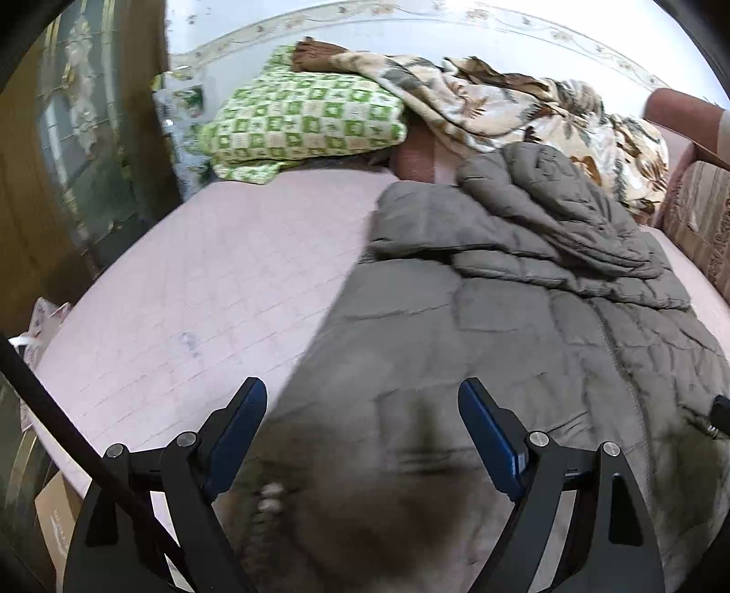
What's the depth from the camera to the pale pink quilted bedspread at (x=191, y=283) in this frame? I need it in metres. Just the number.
0.313
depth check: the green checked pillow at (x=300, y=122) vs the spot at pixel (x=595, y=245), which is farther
green checked pillow at (x=300, y=122)
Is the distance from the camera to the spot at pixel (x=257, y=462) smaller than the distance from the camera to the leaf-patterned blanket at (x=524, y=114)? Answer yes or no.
yes
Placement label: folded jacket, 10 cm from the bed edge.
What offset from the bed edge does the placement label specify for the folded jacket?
10 cm
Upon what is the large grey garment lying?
On the pink bedspread
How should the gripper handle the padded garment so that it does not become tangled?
Grasp a fold of the fabric gently and lift it slowly.
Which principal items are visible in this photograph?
Jacket, pillow, patterned blanket, bedspread
